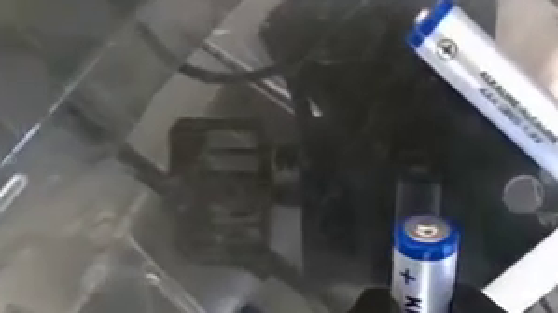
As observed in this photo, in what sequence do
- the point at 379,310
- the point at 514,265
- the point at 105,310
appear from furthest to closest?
the point at 105,310
the point at 514,265
the point at 379,310

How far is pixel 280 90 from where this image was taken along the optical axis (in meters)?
0.12

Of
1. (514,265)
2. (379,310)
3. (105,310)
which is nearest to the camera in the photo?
(379,310)

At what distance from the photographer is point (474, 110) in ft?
0.36

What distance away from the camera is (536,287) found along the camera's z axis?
11.3cm

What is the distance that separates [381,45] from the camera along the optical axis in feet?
0.37

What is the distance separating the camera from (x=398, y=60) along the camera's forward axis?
4.41 inches

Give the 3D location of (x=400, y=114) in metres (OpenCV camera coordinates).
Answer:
(0.023, -0.008, 0.114)

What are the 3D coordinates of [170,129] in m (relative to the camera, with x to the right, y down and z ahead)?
(-0.021, -0.005, 0.124)

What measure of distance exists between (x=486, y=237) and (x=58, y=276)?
0.09 metres

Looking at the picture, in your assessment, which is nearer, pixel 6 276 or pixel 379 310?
pixel 379 310

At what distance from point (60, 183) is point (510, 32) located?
93 mm

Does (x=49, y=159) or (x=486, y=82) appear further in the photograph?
(x=49, y=159)

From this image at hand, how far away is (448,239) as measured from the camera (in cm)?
9.3

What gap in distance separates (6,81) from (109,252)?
0.129ft

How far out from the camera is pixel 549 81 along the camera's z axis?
0.11 m

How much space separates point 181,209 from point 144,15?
0.125 ft

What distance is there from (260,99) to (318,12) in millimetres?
20

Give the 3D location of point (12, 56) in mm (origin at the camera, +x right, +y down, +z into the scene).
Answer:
(-51, -19, 128)

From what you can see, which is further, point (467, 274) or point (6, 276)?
point (6, 276)

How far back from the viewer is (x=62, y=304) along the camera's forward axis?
0.447 feet

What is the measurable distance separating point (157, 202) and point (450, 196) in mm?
59

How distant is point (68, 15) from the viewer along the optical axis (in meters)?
0.12
